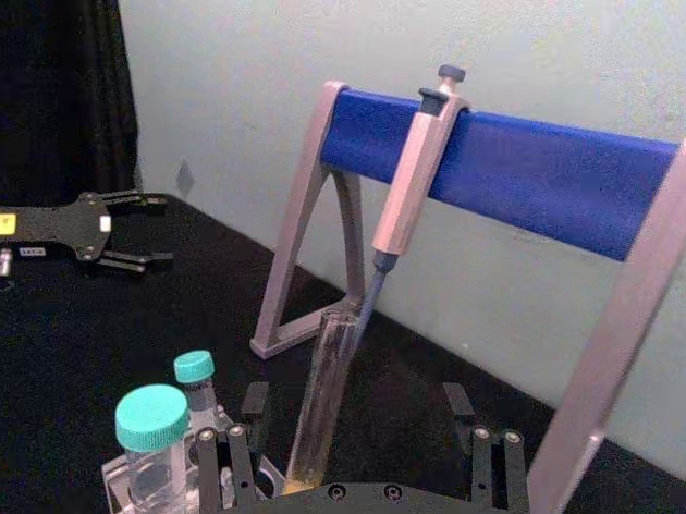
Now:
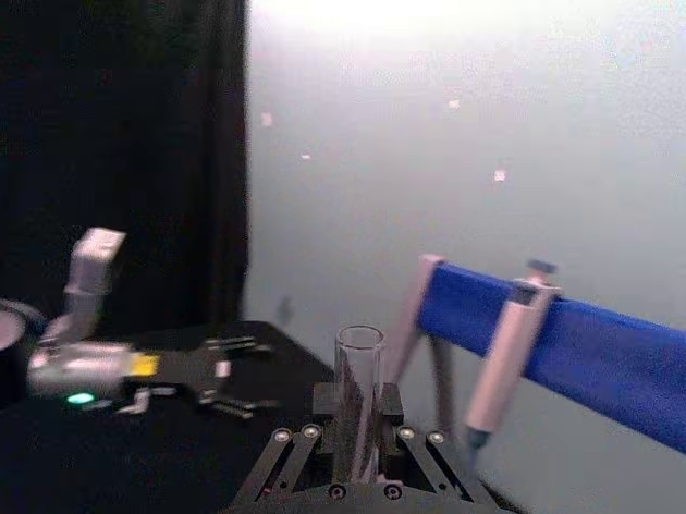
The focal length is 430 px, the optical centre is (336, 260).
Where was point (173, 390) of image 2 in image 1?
[44, 249]
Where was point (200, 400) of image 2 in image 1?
[80, 257]
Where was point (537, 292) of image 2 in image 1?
[446, 100]
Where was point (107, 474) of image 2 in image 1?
out of view
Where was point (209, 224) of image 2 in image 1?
[78, 82]
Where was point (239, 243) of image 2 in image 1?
[120, 105]
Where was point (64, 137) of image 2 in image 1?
out of view
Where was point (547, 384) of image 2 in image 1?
[453, 202]
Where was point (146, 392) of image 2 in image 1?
[9, 254]
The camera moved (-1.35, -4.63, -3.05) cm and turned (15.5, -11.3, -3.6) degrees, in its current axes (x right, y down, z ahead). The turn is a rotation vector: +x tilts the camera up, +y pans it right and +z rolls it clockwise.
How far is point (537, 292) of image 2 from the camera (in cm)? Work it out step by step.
Match in image 1: (446, 100)
Lens distortion: small
Without the rotation = (446, 100) rotated by (-15.5, 11.3, 3.6) degrees = (539, 226)
Disparity in y = 226 - 292 = -66 px
Pixels from centre = 226 - 260 = -34 px
Depth = (focal length · move down - pixels from centre · move ahead) / disparity = (430 · (-4.63) - (-34) · (-3.05)) / (-66) = (-1990.9 - 103.7) / (-66) = -2094.6 / (-66) = 31.7 cm
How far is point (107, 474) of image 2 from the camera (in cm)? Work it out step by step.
Match in image 1: out of view, so can't triangulate
Depth by eye ≈ 47.0 cm
